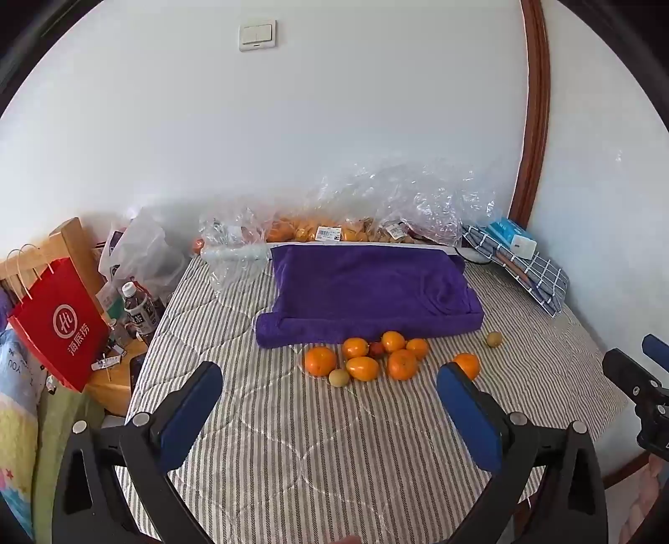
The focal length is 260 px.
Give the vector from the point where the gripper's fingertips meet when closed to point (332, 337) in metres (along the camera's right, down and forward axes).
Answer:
(0.003, 0.032, 0.233)

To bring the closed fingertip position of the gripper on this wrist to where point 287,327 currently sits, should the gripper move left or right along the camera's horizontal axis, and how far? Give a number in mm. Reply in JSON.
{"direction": "left", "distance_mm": 58}

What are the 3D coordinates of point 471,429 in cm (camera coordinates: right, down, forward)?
(5.2, 5.1, 7.4)

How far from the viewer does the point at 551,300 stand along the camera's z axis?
0.404 meters

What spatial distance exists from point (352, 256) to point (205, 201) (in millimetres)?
416

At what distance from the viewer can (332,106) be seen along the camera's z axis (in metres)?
0.491

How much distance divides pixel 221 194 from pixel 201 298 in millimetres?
305

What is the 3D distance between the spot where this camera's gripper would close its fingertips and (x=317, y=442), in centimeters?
18.4

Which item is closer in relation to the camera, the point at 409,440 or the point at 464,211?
the point at 409,440

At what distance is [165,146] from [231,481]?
28.07 inches

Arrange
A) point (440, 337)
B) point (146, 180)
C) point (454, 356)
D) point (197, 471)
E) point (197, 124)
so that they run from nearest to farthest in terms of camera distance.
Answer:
point (197, 471) < point (454, 356) < point (440, 337) < point (197, 124) < point (146, 180)

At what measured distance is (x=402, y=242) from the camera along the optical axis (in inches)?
22.71

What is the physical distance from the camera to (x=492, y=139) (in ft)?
1.787

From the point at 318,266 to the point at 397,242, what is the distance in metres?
0.201

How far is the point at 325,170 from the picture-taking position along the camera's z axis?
0.583m

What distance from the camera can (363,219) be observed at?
0.603 m

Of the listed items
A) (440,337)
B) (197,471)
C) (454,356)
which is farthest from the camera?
(440,337)

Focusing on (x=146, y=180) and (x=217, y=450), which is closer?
(x=217, y=450)

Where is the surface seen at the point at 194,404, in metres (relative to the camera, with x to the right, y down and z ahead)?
(-0.050, 0.042, 0.078)

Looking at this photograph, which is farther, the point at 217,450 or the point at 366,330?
the point at 366,330

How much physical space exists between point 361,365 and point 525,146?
2.720 feet

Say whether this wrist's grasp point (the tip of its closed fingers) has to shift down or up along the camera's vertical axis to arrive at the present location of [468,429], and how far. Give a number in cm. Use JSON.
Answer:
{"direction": "down", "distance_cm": 1.7}

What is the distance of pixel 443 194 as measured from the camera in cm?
51.7

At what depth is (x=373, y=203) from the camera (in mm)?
599

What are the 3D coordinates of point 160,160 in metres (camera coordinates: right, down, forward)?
(-0.446, -0.341, 0.502)

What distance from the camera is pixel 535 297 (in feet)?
1.437

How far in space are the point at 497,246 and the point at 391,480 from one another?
0.519 meters
